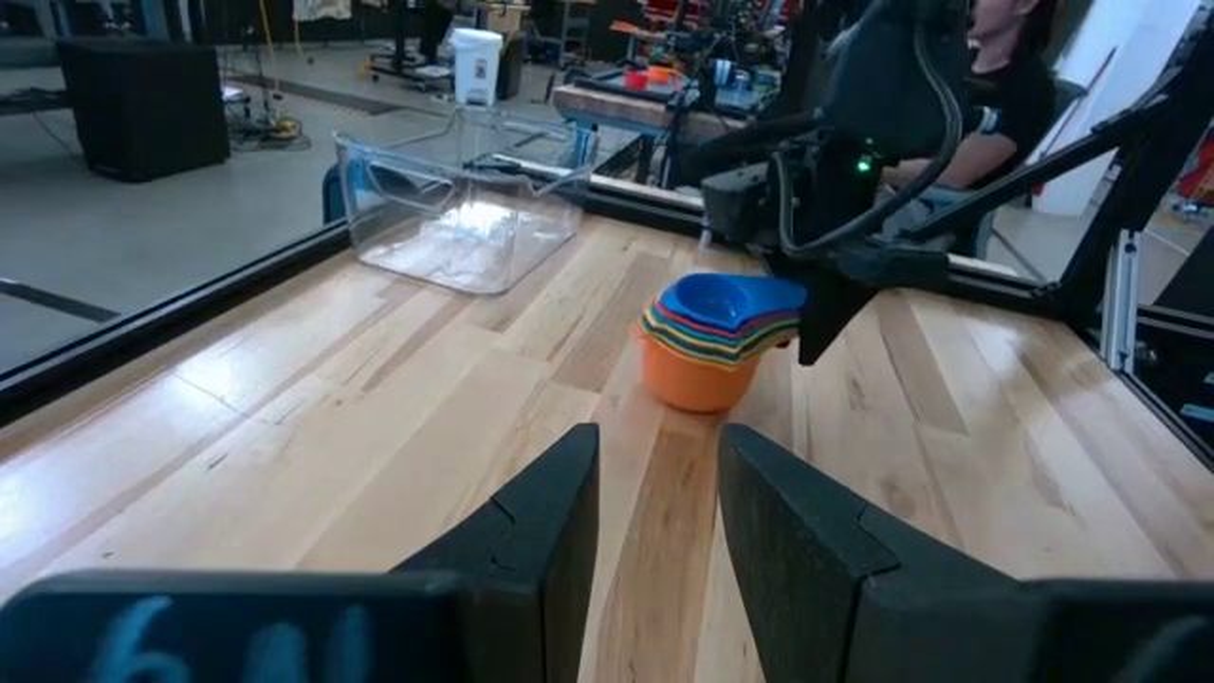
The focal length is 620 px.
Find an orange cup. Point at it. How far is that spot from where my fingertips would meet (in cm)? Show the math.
Where the fingertips would meet: at (668, 454), depth ≈ 11.0 cm
Orange cup: at (697, 387), depth ≈ 40.1 cm
Ahead = object depth - fingertip depth = 40.1 - 11.0 = 29.1 cm
Right of the fingertips ≈ 4.6 cm
Down from the fingertips ≈ 0.8 cm
Straight-line distance = sqrt(ahead^2 + right^2 + down^2) = sqrt(29.1^2 + 4.6^2 + 0.8^2) = 29.5 cm
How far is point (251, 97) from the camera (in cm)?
397.4
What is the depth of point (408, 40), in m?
5.069
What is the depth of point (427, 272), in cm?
53.1
